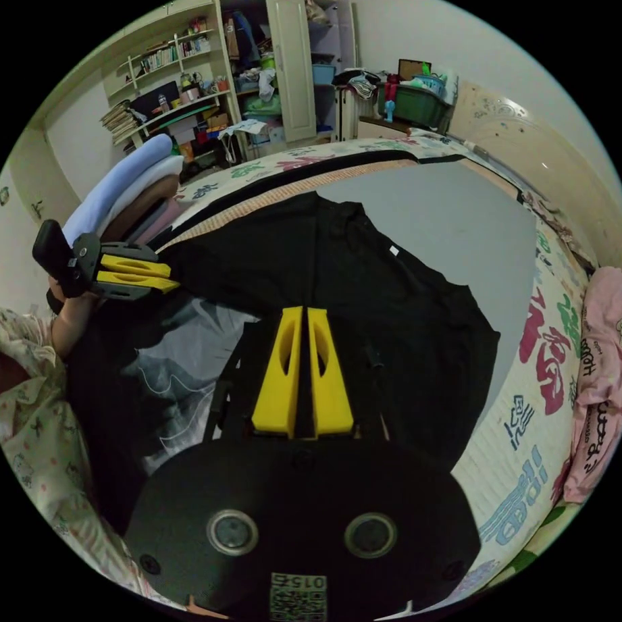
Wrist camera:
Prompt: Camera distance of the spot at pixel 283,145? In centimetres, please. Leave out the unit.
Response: 251.5

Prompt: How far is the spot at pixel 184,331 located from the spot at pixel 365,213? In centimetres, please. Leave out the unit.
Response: 45.2

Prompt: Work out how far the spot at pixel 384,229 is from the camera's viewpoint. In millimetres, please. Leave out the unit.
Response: 400

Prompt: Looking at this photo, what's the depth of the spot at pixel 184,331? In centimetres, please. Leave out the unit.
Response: 29.6

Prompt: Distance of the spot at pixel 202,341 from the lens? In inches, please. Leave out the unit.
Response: 11.2

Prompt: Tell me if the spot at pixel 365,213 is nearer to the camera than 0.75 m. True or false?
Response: True

